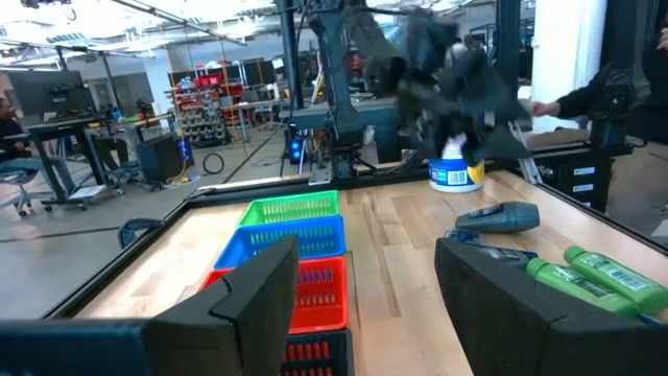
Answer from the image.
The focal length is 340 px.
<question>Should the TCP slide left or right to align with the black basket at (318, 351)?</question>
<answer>I'd say left.</answer>
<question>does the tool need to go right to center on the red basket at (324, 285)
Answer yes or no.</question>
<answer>No.</answer>
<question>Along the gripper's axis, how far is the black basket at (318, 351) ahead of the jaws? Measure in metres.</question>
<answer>Estimated 0.117 metres.</answer>
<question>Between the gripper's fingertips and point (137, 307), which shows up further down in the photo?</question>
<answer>In the photo, point (137, 307) appears further down.</answer>
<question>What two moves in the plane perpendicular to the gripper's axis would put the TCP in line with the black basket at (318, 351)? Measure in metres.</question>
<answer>Shift 0.025 metres to the left and 0.161 metres down.</answer>
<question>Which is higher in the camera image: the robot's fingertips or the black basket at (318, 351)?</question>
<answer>The robot's fingertips are higher in the camera image.</answer>
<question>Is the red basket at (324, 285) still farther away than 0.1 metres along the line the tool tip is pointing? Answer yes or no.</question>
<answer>Yes.</answer>
